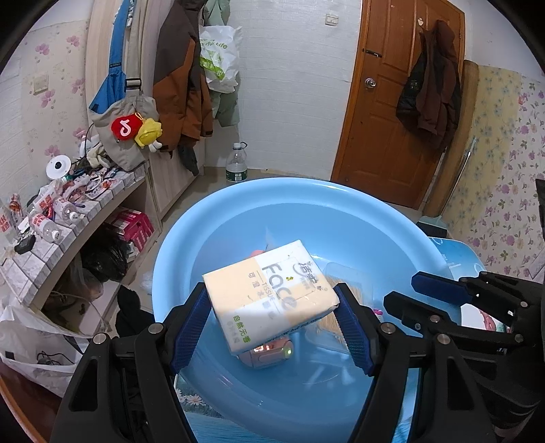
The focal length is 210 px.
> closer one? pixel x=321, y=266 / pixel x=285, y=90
pixel x=321, y=266
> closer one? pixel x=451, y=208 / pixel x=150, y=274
pixel x=150, y=274
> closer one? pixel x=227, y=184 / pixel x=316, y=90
pixel x=316, y=90
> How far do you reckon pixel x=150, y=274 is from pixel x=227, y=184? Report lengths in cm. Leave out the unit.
89.8
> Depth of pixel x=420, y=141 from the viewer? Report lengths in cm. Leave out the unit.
122.7
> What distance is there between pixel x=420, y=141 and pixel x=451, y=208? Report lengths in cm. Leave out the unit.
59.0
